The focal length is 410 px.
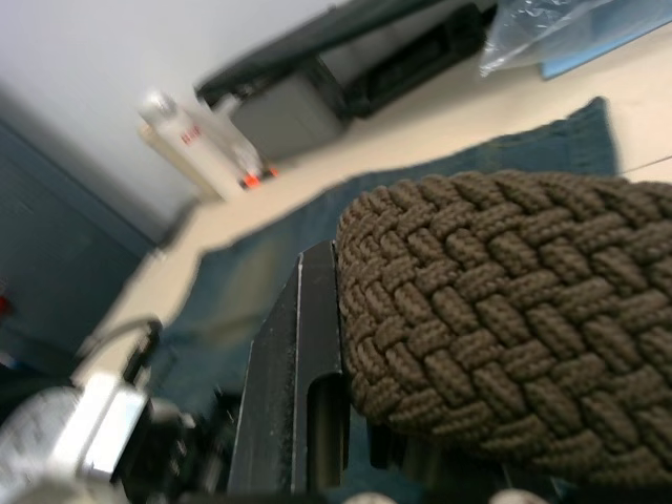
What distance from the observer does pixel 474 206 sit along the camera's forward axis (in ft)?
0.208

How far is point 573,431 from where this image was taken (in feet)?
0.180

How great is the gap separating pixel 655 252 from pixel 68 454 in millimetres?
217

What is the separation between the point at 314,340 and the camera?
6.4 centimetres

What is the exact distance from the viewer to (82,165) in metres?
0.905

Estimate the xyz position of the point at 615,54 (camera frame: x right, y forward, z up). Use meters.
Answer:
(0.245, 0.354, 0.169)

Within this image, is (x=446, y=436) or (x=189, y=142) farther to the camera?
(x=189, y=142)

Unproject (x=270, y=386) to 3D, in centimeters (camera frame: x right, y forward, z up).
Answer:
(-1.0, 6.2, -2.1)

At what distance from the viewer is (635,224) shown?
0.190ft

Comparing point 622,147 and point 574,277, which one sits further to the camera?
point 622,147

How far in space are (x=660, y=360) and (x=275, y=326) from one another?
5.5 centimetres

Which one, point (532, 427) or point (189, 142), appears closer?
point (532, 427)

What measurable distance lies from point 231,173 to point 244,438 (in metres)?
0.729

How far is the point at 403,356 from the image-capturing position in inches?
2.30

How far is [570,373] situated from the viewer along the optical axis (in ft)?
0.182

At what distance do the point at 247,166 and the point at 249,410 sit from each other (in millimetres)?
728

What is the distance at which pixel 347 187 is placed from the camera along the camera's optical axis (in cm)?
48.2

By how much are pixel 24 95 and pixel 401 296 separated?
1078 mm

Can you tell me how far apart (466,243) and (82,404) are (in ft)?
0.660

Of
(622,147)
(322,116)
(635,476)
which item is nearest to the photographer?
(635,476)

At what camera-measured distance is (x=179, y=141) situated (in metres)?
0.718

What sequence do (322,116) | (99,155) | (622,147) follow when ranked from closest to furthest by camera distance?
(622,147) → (322,116) → (99,155)

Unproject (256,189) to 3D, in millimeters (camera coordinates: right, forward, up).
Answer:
(-151, 780, 110)
